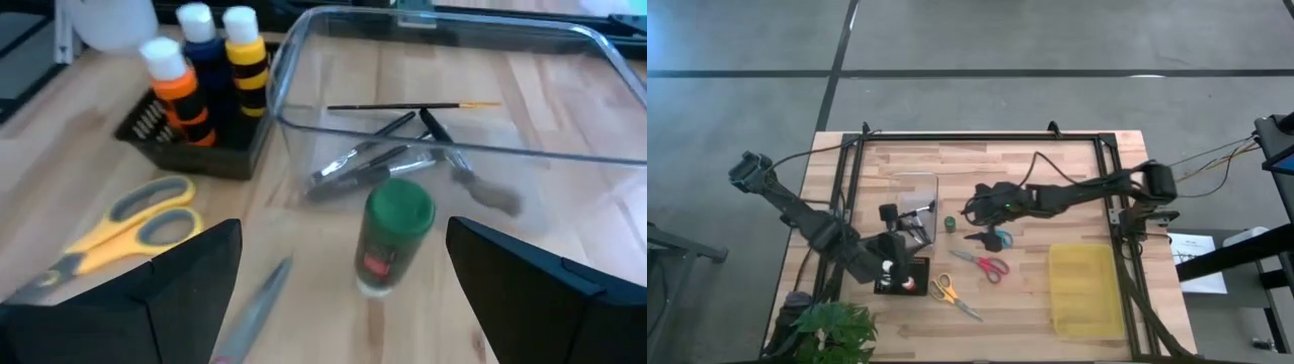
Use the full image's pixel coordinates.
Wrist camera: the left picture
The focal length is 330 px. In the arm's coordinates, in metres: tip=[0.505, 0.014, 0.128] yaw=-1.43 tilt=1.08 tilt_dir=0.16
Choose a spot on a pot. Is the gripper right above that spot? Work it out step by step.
Pot: pixel (398, 231)
Going straight down, the gripper lands at: (344, 344)
Error right in the image ≈ 0.022 m
Error up in the image ≈ 0.023 m
Image right, in the arm's axes = (cos(yaw), sin(yaw)) = (cos(-1.43), sin(-1.43)) = (0.140, -0.990)
Image up, in the arm's axes = (-sin(yaw), cos(yaw)) = (0.990, 0.140)
Move = error right × image right + error up × image up = 0.022 × (0.140, -0.990) + 0.023 × (0.990, 0.140) = (0.026, -0.019) m
Target = tip + move = (0.505, 0.014) + (0.026, -0.019) = (0.531, -0.005) m
Distance to move = √(0.026² + (-0.019)²) = 0.032 m
Lined up (within 0.02 m)? 0.032 ≥ 0.02, so no
